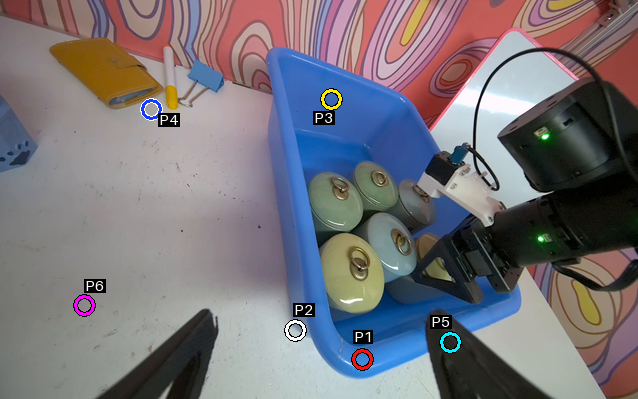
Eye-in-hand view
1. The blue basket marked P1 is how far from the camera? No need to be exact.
Looks like 16 cm.
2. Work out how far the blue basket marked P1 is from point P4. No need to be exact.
It's about 40 cm.
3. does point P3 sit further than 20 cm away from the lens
yes
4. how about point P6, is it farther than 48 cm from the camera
no
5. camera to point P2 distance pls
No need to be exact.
About 27 cm from the camera.
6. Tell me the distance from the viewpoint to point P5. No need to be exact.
Point P5 sits about 8 cm away.
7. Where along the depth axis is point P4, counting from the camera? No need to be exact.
It's about 33 cm away.
